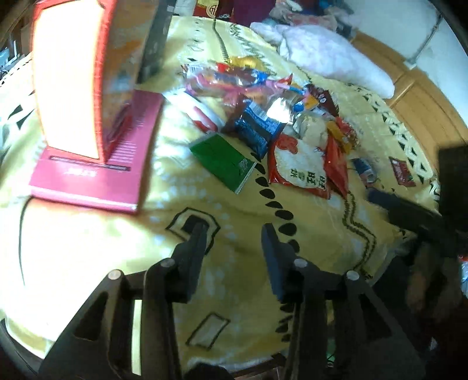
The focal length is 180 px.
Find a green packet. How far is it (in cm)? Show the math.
Pixel: (222, 162)
Endpoints: (199, 141), (247, 179)
Size in the image = √((247 − 199)² + (179 − 141)²) = 61 px
Real size ≈ 6.7 cm
Distance from the camera = focal length × real size / size in the image = 180 × 6.7 / 61 = 19.8 cm
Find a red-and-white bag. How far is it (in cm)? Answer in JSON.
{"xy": [298, 164], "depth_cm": 21.4}
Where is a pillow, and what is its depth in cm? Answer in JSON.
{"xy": [330, 55], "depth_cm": 58.2}
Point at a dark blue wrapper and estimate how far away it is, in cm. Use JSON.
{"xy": [257, 129], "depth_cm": 21.2}
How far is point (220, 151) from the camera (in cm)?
19.7
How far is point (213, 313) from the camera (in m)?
0.109
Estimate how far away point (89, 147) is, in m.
0.106
